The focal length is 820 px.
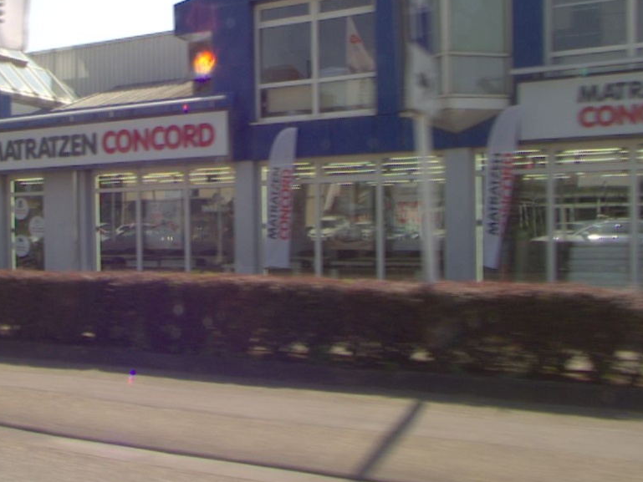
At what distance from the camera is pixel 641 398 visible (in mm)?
6807

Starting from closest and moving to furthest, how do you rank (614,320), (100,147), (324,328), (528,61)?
1. (614,320)
2. (324,328)
3. (528,61)
4. (100,147)

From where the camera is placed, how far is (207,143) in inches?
621

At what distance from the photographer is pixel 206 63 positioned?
17.7 m

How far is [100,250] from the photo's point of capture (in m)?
21.5

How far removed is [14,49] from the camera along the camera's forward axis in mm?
9366

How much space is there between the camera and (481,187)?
1492cm

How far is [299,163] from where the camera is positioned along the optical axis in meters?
16.0

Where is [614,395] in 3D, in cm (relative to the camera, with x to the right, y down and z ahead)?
(217, 113, 687)

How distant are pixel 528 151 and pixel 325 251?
6013mm

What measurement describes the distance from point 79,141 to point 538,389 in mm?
12289

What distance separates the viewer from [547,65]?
14260 millimetres

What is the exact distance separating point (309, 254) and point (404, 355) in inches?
452

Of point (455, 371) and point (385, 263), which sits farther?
point (385, 263)

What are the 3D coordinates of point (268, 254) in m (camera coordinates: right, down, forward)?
(-1.04, 0.25, 15.93)

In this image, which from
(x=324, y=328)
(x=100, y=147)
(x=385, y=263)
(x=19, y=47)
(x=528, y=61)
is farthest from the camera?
(x=100, y=147)

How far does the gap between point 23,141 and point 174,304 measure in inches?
416

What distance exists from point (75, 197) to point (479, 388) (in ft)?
40.5

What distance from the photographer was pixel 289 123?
51.3 feet

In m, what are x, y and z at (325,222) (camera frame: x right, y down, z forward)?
(0.04, -0.42, 19.32)

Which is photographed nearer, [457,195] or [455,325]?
[455,325]

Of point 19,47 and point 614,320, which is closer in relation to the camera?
point 614,320

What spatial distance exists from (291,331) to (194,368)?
101 centimetres
